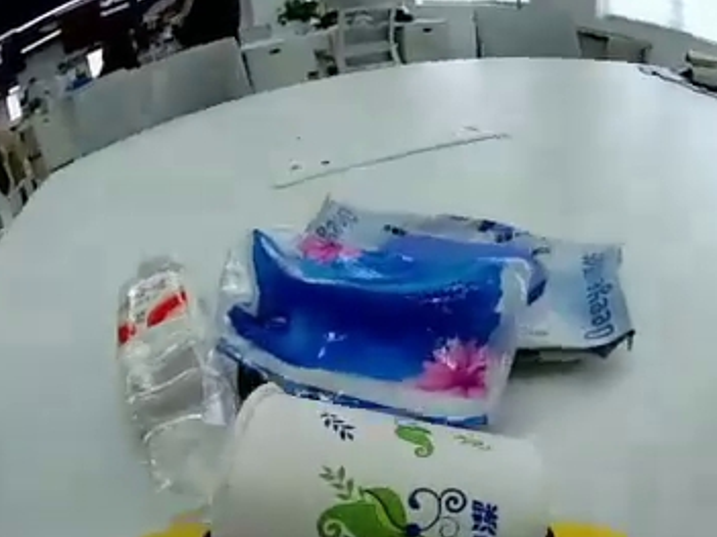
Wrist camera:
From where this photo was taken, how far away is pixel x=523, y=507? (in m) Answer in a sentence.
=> Pixel x=523, y=507 sits 0.085 m from the camera.
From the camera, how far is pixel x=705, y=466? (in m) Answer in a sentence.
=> From the lens, pixel x=705, y=466 is about 0.139 m away.
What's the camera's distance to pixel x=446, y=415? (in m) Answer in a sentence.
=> From where the picture was taken, pixel x=446, y=415 is about 0.157 m away.
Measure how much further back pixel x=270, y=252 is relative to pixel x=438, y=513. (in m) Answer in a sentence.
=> The extra depth of pixel x=270, y=252 over pixel x=438, y=513 is 0.129 m.
